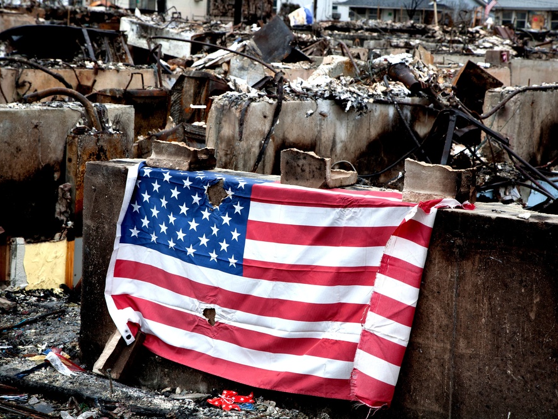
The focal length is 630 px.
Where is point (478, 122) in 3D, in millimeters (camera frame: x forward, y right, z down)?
(6720, 2142, -930)

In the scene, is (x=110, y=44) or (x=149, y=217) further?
(x=110, y=44)

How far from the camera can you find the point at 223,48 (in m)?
7.80

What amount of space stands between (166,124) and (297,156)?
7.22 meters

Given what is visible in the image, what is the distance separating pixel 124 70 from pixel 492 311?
37.0ft

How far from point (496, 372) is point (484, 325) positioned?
245 mm

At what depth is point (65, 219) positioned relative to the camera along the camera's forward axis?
20.3ft

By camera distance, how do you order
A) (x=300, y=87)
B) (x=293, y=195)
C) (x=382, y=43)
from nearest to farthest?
(x=293, y=195)
(x=300, y=87)
(x=382, y=43)

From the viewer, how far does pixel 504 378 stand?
321 cm

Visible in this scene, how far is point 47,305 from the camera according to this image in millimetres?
5827

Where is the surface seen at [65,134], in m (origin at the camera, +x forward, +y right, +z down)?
(6.10, -2.07, -0.72)

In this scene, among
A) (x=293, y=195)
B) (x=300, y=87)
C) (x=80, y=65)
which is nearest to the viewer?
(x=293, y=195)

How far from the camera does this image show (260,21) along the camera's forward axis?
24.9 metres

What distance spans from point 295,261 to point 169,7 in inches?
1503

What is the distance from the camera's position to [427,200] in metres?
3.40

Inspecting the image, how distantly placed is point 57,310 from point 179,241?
2.02 meters

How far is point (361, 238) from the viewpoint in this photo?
3.52m

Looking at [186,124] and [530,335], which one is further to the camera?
[186,124]

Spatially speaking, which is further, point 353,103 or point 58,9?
point 58,9

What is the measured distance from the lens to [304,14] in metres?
32.8

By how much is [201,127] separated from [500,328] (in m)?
5.53

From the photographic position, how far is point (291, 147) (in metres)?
7.05

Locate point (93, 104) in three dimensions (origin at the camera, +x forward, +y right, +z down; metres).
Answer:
(6.47, -1.90, -1.08)
